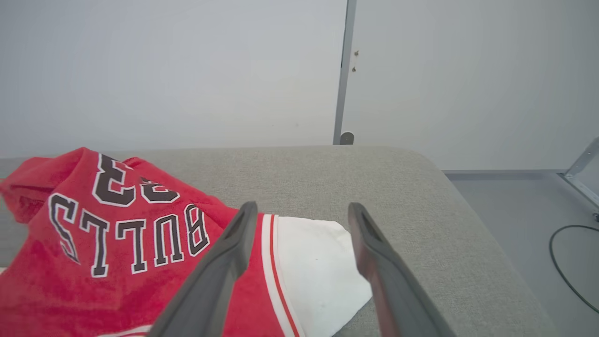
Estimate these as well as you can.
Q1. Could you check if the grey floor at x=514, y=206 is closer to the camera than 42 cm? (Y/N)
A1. N

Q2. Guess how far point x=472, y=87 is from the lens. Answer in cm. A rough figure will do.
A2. Approximately 65 cm

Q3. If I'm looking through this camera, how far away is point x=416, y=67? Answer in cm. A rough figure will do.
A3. Approximately 61 cm

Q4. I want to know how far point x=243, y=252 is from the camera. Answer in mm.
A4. Approximately 88 mm

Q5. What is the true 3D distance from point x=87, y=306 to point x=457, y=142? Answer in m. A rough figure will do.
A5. Approximately 0.94 m

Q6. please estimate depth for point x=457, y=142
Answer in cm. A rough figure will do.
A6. Approximately 77 cm

